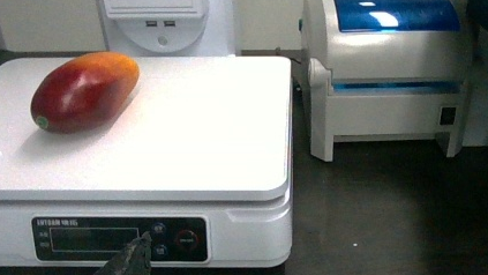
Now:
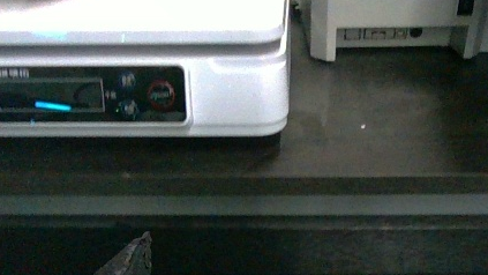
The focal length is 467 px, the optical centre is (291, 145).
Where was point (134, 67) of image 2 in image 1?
[165, 218]
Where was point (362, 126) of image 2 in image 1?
[355, 244]
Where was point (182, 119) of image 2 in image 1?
[204, 259]
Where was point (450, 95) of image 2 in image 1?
[432, 202]
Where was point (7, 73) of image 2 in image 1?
[59, 222]
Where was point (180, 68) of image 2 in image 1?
[202, 219]
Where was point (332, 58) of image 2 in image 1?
[330, 159]
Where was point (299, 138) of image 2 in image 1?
[300, 258]
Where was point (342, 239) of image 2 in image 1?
out of view
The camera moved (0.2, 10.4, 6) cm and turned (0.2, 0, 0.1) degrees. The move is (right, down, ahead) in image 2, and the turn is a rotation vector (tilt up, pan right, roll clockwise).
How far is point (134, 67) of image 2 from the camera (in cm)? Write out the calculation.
Match in image 1: (165, 218)
Lens distortion: small
Corrected for the turn = (165, 218) rotated by (-0.2, 0, -0.1) degrees = (165, 220)
Disparity in y = 220 - 67 = 153 px
Pixels from centre = 220 - 145 = 75 px
Depth = (focal length * move down - pixels from centre * move ahead) / disparity = (467 * 10.4 - 75 * 6) / 153 = (4856.8 - 450) / 153 = 4406.8 / 153 = 28.8 cm
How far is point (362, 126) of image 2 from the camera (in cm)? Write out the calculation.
Match in image 1: (355, 244)
Lens distortion: small
Corrected for the turn = (355, 244) rotated by (-0.2, 0, -0.1) degrees = (355, 246)
Disparity in y = 246 - 126 = 120 px
Pixels from centre = 246 - 145 = 101 px
Depth = (focal length * move down - pixels from centre * move ahead) / disparity = (467 * 10.4 - 101 * 6) / 120 = (4856.8 - 606) / 120 = 4250.8 / 120 = 35.4 cm
